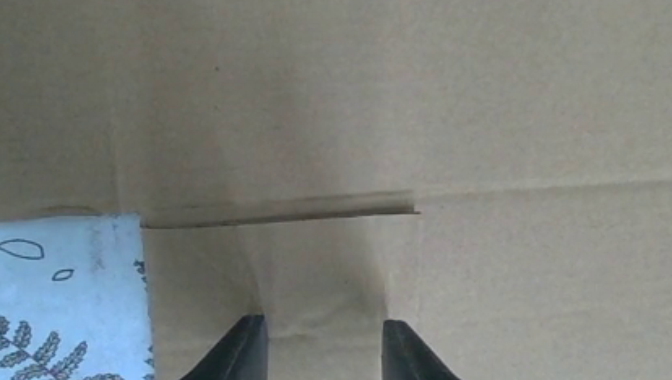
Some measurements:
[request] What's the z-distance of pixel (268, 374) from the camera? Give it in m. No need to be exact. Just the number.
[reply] 0.15
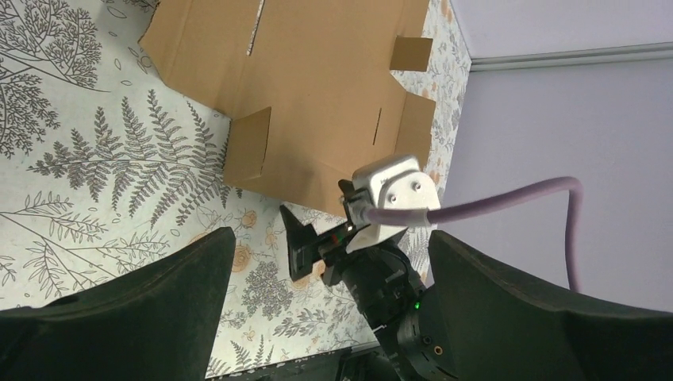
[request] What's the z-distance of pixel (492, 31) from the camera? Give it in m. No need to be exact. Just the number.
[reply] 0.82
